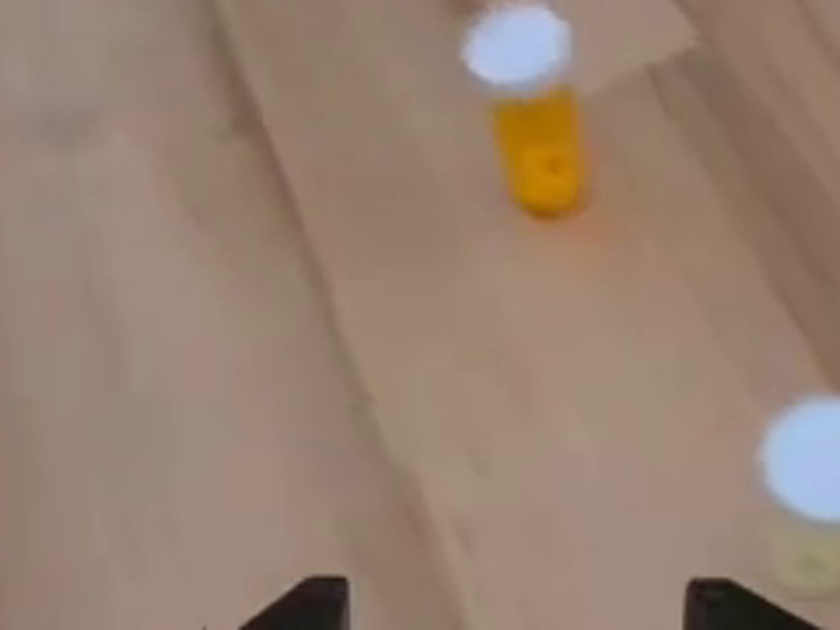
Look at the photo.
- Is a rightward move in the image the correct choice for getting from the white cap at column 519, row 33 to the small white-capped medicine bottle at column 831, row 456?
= yes
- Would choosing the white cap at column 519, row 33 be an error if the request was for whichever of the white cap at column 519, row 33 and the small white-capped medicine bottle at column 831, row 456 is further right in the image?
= yes
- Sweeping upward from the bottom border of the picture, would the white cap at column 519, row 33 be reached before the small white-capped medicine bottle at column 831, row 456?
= no
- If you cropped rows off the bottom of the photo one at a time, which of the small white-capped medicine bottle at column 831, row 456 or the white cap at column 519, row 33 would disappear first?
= the small white-capped medicine bottle
